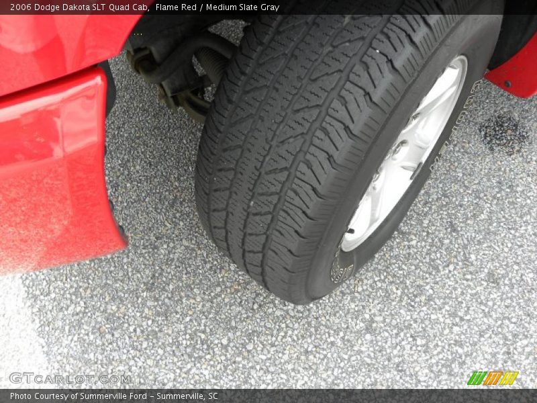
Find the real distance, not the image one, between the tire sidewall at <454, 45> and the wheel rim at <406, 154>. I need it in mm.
341

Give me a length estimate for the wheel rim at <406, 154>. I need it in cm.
45.1

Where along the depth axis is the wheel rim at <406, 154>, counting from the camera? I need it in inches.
59.0

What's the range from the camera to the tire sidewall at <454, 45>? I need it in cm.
119.6

